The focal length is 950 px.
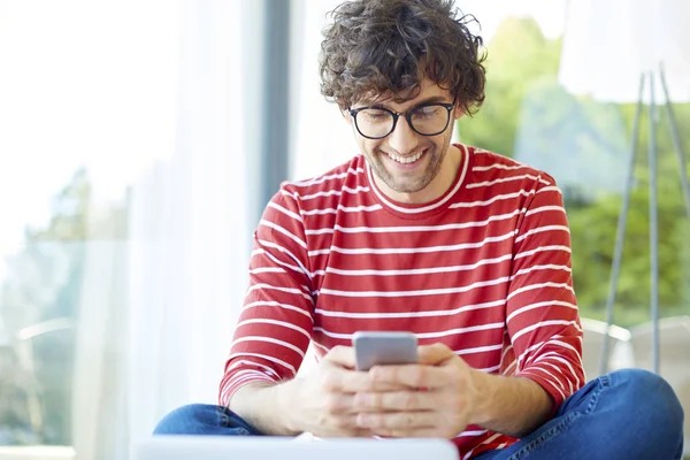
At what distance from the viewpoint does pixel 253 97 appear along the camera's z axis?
2.84 metres

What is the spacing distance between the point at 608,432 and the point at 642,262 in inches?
76.5

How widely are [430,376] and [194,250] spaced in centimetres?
124

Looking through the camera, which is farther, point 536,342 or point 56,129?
point 56,129

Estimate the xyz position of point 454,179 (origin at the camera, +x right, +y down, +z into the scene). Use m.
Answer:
(0.20, -0.09, 1.74)

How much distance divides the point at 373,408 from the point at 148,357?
1013 millimetres

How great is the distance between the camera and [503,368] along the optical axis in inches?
65.3

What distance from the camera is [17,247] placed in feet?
5.95

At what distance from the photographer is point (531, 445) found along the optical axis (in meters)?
1.42

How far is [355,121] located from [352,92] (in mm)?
54

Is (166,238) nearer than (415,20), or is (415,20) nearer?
(415,20)

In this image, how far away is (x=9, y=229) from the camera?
1.79 meters

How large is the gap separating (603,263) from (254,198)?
122cm

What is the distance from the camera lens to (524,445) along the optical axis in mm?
1424

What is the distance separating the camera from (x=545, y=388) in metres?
1.43

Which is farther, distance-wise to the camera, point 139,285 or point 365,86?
point 139,285

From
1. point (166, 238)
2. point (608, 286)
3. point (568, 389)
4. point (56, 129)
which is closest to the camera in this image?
point (568, 389)

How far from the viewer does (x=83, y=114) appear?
1.93m

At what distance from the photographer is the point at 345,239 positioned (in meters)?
1.72

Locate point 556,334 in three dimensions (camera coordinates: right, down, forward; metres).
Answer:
(0.34, 0.17, 1.55)

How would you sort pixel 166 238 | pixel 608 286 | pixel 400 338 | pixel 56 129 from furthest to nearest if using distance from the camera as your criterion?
pixel 608 286, pixel 166 238, pixel 56 129, pixel 400 338

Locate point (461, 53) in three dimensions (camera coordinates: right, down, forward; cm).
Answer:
(21, -32, 170)

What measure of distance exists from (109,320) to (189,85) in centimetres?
63
